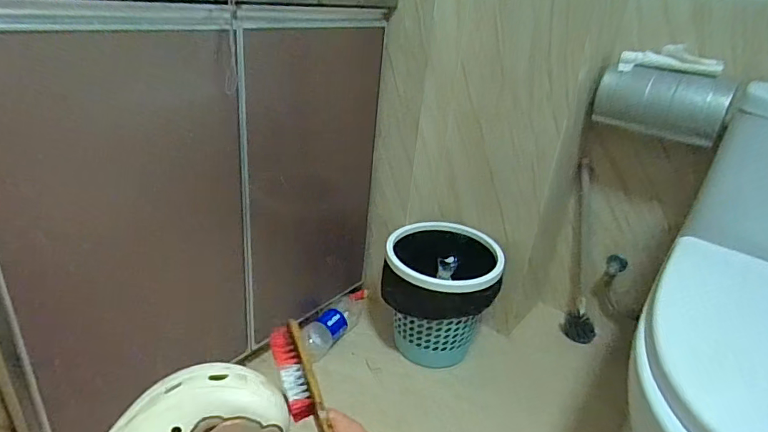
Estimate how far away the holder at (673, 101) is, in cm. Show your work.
Edges: (596, 90), (726, 116)
Actual size ≈ 28.2 cm
Size in the image = √((726 - 596)² + (116 - 90)²) = 133 px
Focal length ≈ 470 px
Distance from the camera = focal length × actual size / size in the image = 470 × 28.2 / 133 = 99.7 cm
